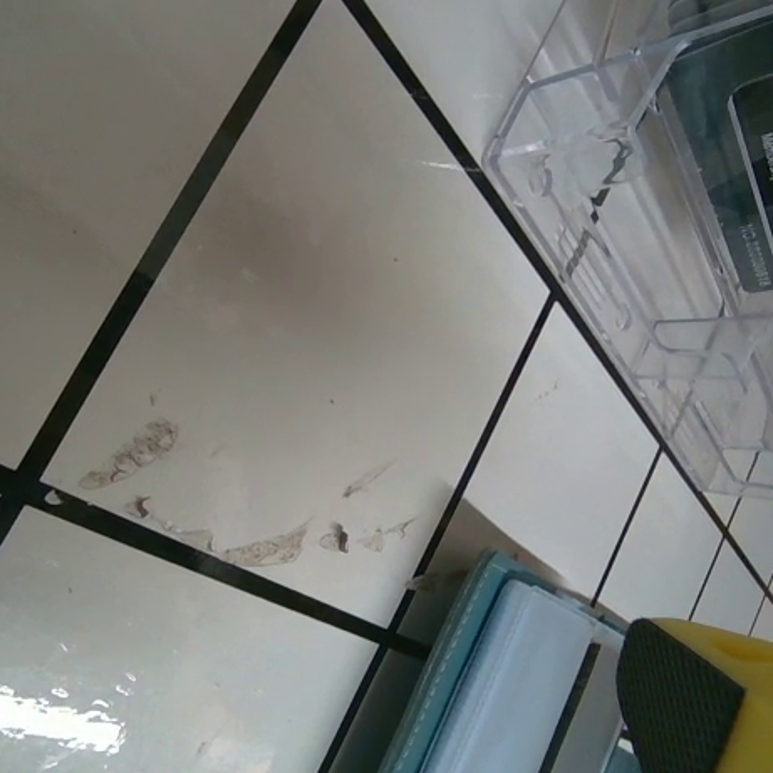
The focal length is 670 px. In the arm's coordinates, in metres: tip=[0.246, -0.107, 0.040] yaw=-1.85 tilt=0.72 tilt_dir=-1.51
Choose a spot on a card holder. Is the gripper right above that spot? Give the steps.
Card holder: at (495, 705)
Going straight down, the gripper lands at: (181, 563)
Offset right in the image ≈ 0.078 m
Offset up in the image ≈ -0.057 m
Image right, in the arm's axes = (cos(yaw), sin(yaw)) = (cos(-1.85), sin(-1.85)) = (-0.276, -0.961)
Image up, in the arm's axes = (-sin(yaw), cos(yaw)) = (0.961, -0.276)
Move = offset right * image right + offset up * image up = 0.078 * (-0.276, -0.961) + (-0.057) * (0.961, -0.276) = (-0.076, -0.059) m
Target = tip + move = (0.246, -0.107) + (-0.076, -0.059) = (0.170, -0.166) m
Distance to move = sqrt((-0.076)^2 + (-0.059)^2) = 0.096 m
Lined up (within 0.02 m)? 0.096 >= 0.02, so no
